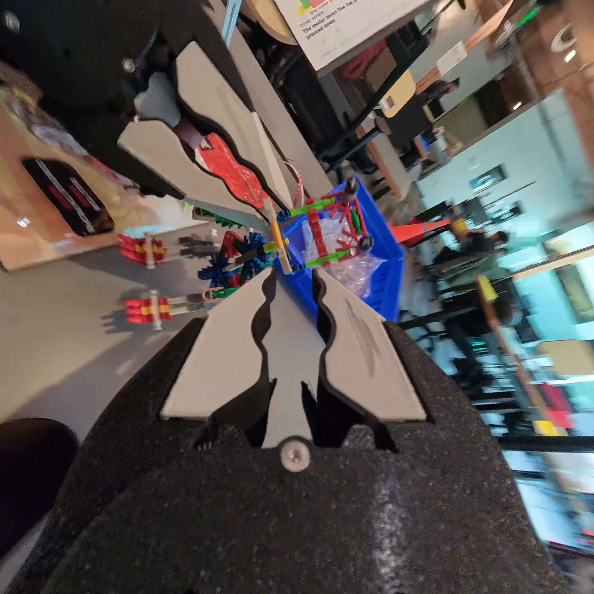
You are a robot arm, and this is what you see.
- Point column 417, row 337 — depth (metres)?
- 2.82 m
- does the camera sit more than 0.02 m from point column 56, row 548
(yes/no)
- Yes
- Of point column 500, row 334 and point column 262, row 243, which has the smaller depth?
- Point column 262, row 243
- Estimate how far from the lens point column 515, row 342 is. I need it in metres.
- 2.01 m
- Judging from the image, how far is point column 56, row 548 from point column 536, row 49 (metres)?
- 8.19 m
